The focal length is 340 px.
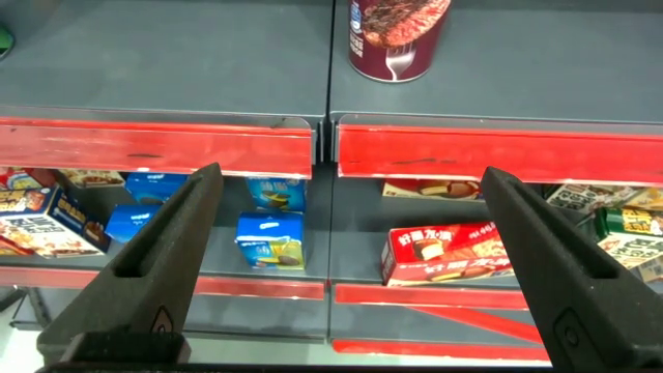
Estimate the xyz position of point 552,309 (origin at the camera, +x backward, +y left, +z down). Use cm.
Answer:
(-8.4, -5.6, 3.1)

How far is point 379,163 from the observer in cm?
24.2

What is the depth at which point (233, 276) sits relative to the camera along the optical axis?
0.539 meters

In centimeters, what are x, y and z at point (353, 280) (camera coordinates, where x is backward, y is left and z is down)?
(-52.9, -3.8, 14.6)

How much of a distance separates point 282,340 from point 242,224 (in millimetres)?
526

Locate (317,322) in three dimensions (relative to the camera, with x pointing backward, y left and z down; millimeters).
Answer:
(-823, 29, 331)

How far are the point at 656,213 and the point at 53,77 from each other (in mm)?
695

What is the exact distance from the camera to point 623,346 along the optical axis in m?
0.063

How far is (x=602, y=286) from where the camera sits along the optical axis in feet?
0.241

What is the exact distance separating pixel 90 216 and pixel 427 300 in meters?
0.560

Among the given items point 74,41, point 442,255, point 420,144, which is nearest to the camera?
point 420,144

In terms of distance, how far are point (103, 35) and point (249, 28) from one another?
132 millimetres

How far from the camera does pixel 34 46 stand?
0.293 metres

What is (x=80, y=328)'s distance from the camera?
0.063 m

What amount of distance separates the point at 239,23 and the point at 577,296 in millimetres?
332

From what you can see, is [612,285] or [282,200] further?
[282,200]

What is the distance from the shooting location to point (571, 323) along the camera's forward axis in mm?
77

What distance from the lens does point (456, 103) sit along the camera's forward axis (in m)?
0.234

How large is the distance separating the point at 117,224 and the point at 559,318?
1.735 ft

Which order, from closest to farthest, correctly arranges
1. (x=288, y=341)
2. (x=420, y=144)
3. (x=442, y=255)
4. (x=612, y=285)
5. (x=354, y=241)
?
(x=612, y=285)
(x=420, y=144)
(x=442, y=255)
(x=354, y=241)
(x=288, y=341)

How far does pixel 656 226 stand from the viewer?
43.6 cm

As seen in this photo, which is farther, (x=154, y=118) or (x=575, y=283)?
(x=154, y=118)

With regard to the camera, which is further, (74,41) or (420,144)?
(74,41)
